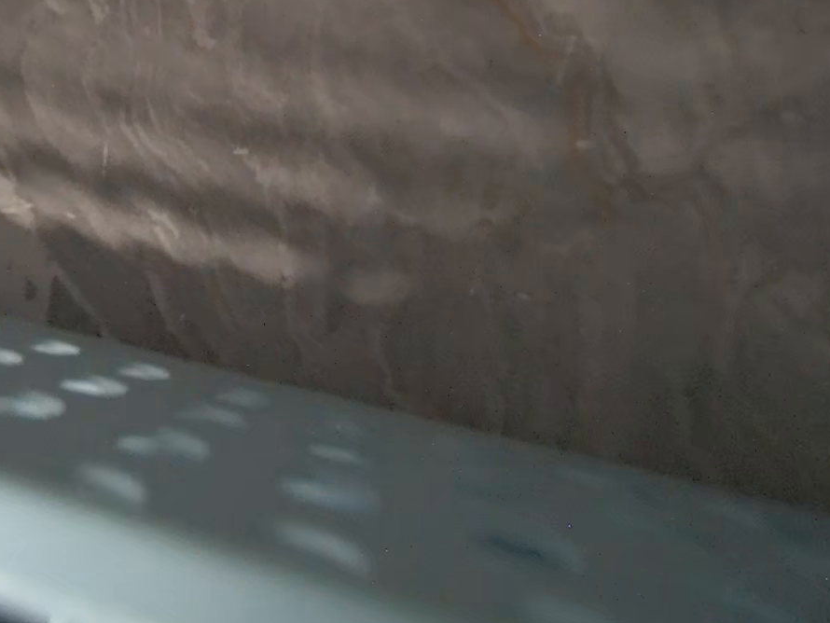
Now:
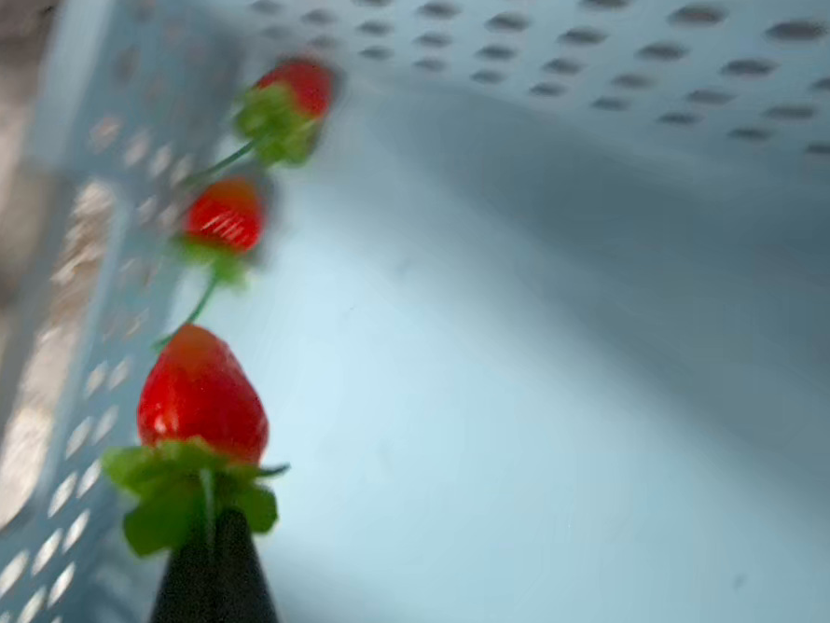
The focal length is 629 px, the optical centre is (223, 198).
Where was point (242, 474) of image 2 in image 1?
moved
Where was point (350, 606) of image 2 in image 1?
out of view
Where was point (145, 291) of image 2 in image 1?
out of view
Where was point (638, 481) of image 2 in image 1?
out of view
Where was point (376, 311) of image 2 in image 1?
out of view
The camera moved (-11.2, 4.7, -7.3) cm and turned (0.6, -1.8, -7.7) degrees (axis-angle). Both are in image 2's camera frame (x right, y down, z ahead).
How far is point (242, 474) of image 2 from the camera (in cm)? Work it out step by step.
Same point in image 1: it moved, so can't triangulate
Depth ≈ 9.3 cm
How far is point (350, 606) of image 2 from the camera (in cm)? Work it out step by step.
Same point in image 1: out of view, so can't triangulate
Depth ≈ 18.2 cm
